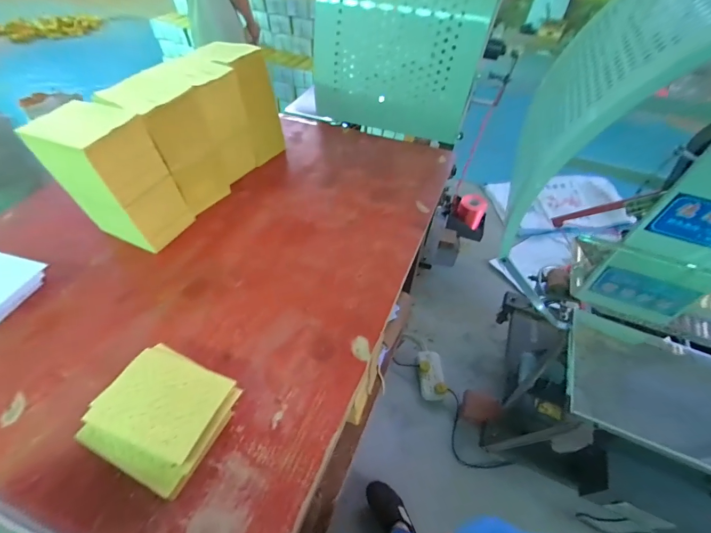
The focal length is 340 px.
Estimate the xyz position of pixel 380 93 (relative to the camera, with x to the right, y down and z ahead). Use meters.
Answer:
(0.071, -0.493, 0.957)

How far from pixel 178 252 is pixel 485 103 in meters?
1.152

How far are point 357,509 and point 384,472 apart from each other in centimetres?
15.2

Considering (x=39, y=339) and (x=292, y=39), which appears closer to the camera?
(x=39, y=339)

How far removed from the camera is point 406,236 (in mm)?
740

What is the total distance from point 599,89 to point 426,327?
1.369 metres

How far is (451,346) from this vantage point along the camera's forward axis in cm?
172.0

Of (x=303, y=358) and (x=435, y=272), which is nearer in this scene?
(x=303, y=358)

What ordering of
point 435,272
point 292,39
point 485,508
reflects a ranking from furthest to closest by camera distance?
point 292,39 > point 435,272 > point 485,508

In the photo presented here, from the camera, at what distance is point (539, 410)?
1.039 meters

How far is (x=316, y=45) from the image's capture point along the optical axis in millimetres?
959

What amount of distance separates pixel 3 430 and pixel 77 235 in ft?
1.260

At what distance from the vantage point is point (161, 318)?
1.912ft

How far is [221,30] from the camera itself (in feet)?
5.364

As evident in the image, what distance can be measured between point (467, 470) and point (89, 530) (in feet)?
4.063

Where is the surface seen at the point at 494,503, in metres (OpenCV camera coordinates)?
(0.512, 0.876, 1.251)

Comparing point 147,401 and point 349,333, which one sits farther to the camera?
point 349,333

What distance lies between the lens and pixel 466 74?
882 millimetres

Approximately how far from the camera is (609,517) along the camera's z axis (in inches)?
39.58

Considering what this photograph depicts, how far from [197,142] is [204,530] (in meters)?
0.660

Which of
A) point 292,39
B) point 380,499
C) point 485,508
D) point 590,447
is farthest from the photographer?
point 292,39

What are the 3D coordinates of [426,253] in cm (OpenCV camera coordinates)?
(32.1, -6.0, 153.2)

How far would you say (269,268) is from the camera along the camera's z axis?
2.191ft
